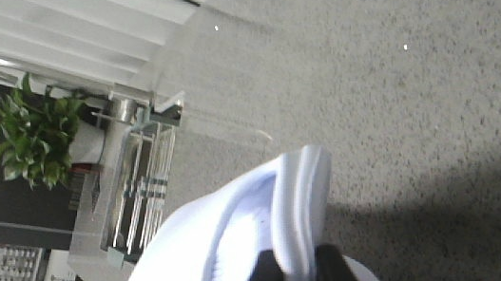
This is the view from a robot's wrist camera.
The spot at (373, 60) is 0 millimetres above the counter.
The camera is 229 millimetres above the counter.
